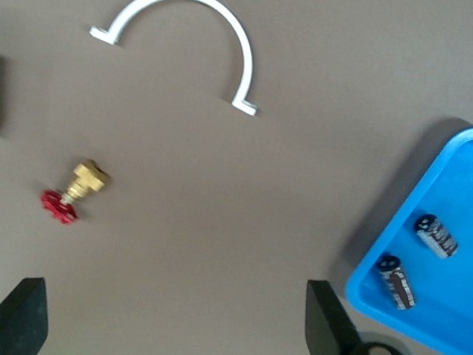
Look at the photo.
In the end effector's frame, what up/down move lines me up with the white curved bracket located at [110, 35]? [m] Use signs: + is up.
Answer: 0.143
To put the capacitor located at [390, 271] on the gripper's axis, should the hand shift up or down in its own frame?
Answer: down
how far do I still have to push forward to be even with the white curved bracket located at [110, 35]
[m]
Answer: 0.321
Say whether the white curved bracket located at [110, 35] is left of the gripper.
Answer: Yes
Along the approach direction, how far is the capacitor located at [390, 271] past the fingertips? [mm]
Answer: 352
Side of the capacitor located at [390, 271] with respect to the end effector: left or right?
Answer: right
